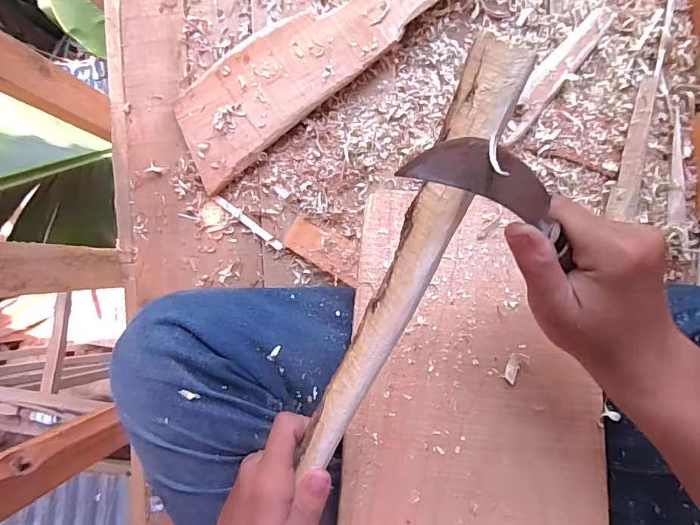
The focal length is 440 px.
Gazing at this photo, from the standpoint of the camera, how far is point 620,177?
50.2 cm

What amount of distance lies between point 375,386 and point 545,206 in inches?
7.61

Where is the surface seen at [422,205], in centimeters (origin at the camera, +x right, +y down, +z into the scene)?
(3.5, -2.8, 21.7)

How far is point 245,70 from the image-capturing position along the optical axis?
1.767 feet

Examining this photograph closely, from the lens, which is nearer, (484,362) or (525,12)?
(484,362)

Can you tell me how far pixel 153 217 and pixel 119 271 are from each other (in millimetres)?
81

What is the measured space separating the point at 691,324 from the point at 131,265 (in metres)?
0.600

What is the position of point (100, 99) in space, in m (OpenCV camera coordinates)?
(-0.317, -0.207, 0.563)

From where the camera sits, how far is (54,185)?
0.896m

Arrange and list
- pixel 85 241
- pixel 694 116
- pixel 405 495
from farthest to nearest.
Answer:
pixel 85 241, pixel 694 116, pixel 405 495

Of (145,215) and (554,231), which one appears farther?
(145,215)

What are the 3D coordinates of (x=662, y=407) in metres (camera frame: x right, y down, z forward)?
(0.169, 0.078, 0.240)

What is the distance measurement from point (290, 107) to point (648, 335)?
0.439 meters

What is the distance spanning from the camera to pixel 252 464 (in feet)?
0.977

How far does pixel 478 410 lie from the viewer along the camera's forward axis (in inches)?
13.67

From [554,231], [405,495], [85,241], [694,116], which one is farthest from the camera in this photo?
[85,241]

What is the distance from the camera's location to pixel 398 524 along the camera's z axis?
328 millimetres

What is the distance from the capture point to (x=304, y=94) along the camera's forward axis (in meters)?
0.528

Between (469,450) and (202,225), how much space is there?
41.5 cm

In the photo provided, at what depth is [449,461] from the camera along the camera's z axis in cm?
33.8

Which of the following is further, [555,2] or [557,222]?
[555,2]

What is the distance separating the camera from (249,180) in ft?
1.854

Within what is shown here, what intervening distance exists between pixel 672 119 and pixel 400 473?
0.485 m
